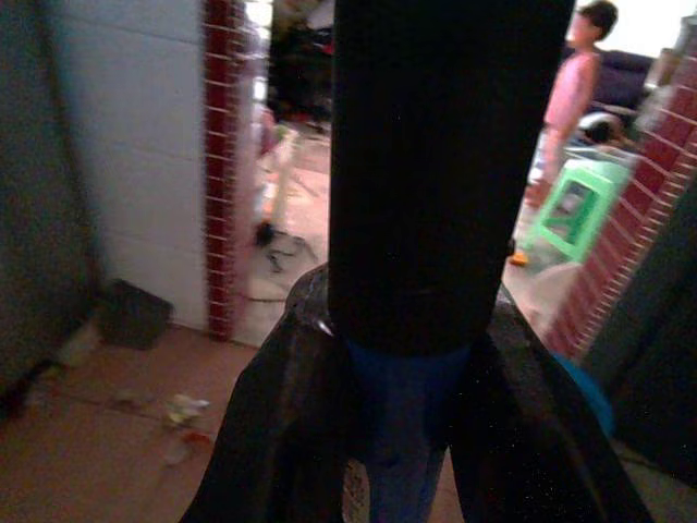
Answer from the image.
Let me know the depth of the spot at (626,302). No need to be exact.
About 39 inches from the camera.
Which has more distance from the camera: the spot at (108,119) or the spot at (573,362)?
It would be the spot at (573,362).
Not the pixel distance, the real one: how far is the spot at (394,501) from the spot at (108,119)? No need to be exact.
Estimated: 42 inches.
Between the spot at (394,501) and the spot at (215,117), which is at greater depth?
The spot at (215,117) lies farther out.
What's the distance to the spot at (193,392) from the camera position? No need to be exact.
Roughly 40 inches from the viewpoint.
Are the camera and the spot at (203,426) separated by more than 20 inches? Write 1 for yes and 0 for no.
1
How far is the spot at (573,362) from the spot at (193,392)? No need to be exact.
Close to 36 inches.
